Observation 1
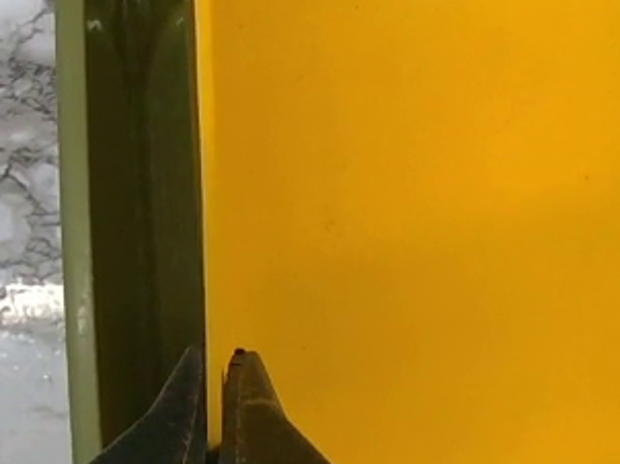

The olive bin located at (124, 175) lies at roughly 25cm from the camera.
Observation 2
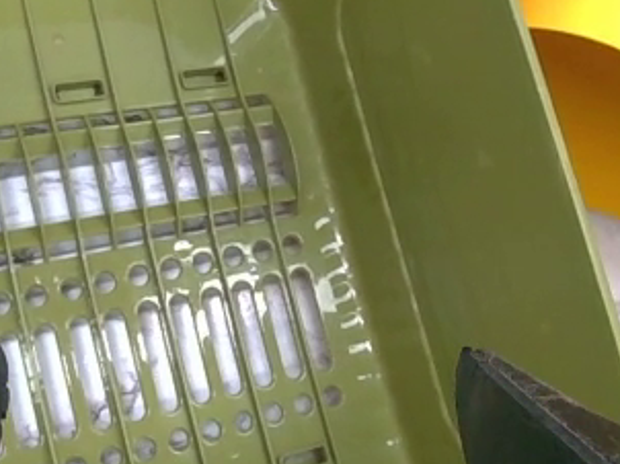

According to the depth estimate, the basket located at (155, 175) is 39cm from the camera.
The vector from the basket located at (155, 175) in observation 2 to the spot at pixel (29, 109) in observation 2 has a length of 7cm.
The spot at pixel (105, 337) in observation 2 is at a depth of 36cm.
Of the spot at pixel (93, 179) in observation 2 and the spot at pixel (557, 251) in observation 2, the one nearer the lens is the spot at pixel (557, 251) in observation 2.
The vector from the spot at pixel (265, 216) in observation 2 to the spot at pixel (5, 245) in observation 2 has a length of 13cm.
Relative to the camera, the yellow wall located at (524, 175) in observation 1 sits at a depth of 22cm.
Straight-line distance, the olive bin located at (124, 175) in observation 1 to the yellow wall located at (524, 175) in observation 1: 12cm.
